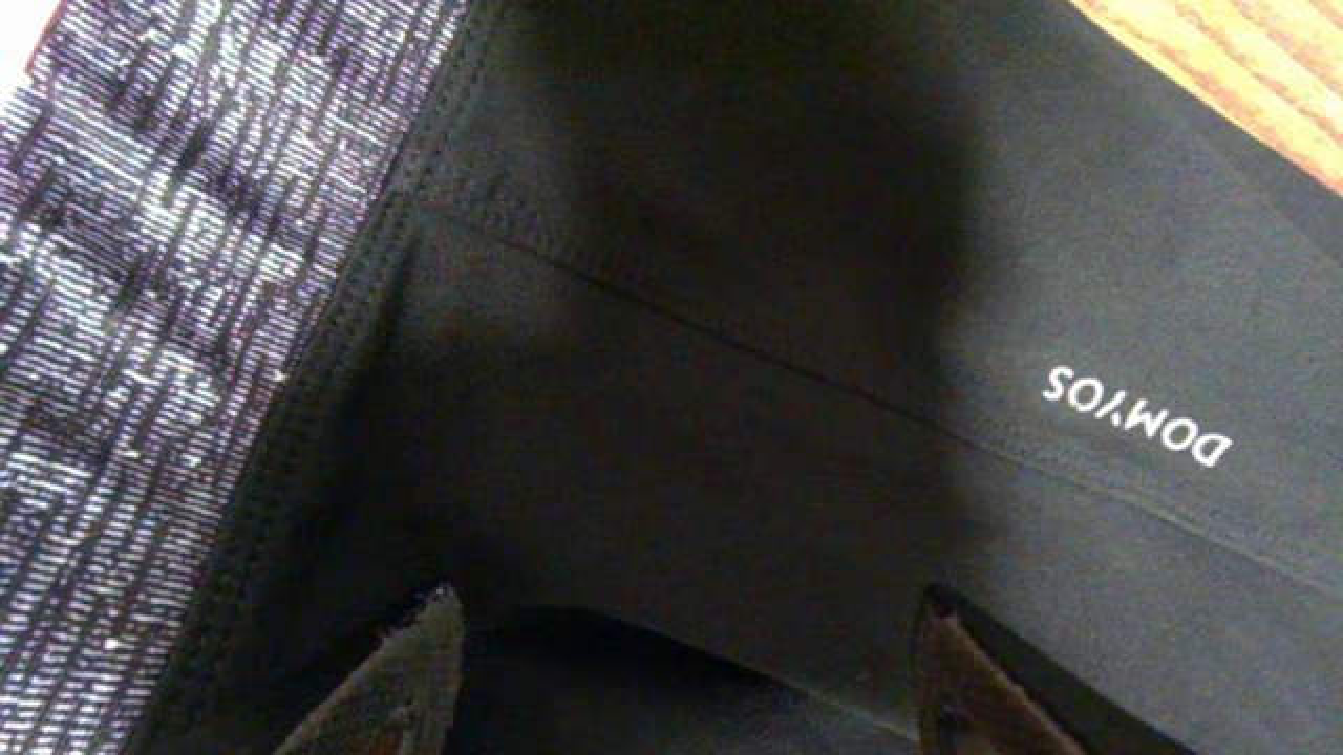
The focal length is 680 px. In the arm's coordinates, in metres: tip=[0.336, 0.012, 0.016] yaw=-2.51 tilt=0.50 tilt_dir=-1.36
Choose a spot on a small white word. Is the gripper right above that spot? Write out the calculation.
Small white word: pixel (1182, 439)
Going straight down, the gripper lands at: (646, 579)
Gap right in the picture ≈ 0.110 m
Gap up in the picture ≈ 0.022 m
Picture right, in the arm's axes = (cos(yaw), sin(yaw)) = (cos(-2.51), sin(-2.51)) = (-0.807, -0.590)
Picture up, in the arm's axes = (-sin(yaw), cos(yaw)) = (0.590, -0.807)
Move = gap right · picture right + gap up · picture up = 0.110 · (-0.807, -0.590) + 0.022 · (0.590, -0.807) = (-0.076, -0.083) m
New position = tip + move = (0.336, 0.012) + (-0.076, -0.083) = (0.260, -0.071) m
Distance to move = √((-0.076)² + (-0.083)²) = 0.113 m
Lined up (within 0.02 m)? 0.113 ≥ 0.02, so no
